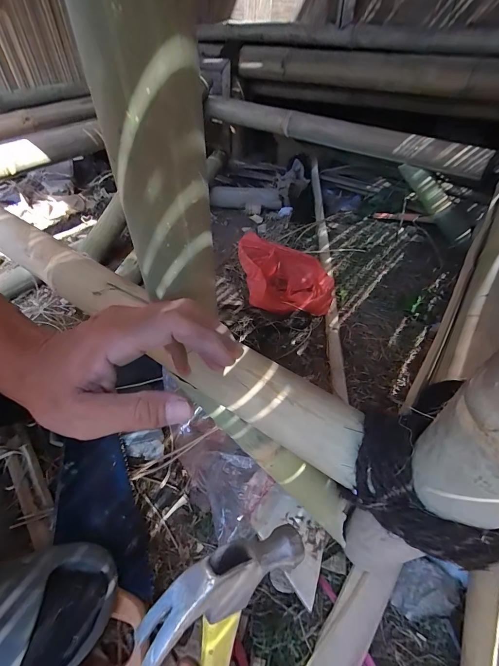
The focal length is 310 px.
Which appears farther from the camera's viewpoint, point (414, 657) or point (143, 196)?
point (414, 657)

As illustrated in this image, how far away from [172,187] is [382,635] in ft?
1.68

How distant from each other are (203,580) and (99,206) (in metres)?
1.33

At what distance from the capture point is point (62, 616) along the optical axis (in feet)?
1.04

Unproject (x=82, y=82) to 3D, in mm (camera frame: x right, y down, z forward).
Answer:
(-555, -831, 1043)

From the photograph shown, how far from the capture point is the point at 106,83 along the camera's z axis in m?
0.16

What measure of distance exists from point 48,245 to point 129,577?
44.1 centimetres

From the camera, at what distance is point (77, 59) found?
100.9cm

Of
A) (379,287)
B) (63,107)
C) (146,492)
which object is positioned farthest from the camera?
(63,107)

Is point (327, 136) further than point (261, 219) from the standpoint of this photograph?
No

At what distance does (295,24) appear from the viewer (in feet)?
3.46

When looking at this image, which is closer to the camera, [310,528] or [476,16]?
[310,528]

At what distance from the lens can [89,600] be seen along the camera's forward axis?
1.080 ft

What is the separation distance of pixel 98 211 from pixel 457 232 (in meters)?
1.20

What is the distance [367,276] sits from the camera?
0.81 m

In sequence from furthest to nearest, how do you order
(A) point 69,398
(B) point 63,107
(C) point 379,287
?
1. (B) point 63,107
2. (C) point 379,287
3. (A) point 69,398

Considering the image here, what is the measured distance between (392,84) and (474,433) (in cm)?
119.6

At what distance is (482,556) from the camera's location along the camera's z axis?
7.98 inches

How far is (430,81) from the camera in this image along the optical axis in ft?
2.83

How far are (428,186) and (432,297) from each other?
0.35 meters

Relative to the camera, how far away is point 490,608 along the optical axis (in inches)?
12.85

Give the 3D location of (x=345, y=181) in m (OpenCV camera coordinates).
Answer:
(0.370, -0.587, 1.217)

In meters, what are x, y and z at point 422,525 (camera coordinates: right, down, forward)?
(0.117, 0.130, 0.213)
